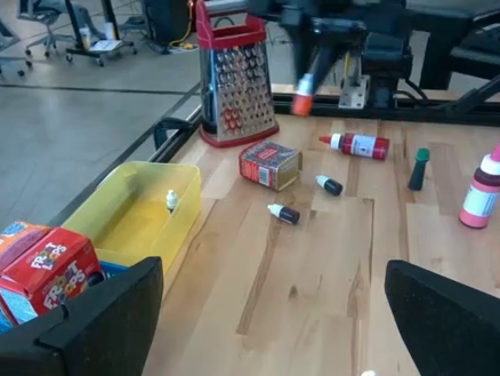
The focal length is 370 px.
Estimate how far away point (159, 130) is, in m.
0.639
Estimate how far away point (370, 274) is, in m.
0.383
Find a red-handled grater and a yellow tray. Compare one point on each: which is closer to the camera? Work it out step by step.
Red-handled grater: pixel (240, 121), depth ≈ 59.7 cm
Yellow tray: pixel (122, 217), depth ≈ 49.0 cm
Compare the depths: 49.0 < 59.7
Closer to the camera: yellow tray
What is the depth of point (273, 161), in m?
0.488
